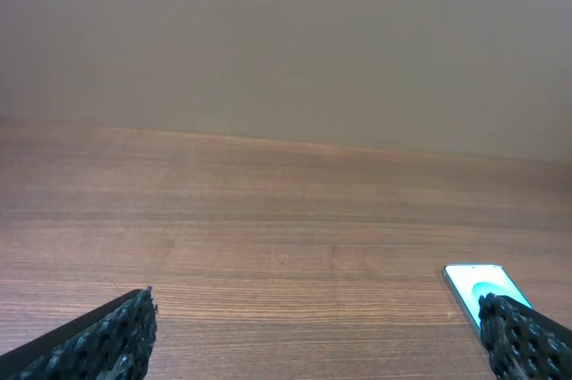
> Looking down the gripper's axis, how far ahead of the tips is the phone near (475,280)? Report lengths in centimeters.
21.2cm more.
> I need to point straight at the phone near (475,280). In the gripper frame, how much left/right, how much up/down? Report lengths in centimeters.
It's 15.5cm right and 17.5cm down in the gripper's frame.
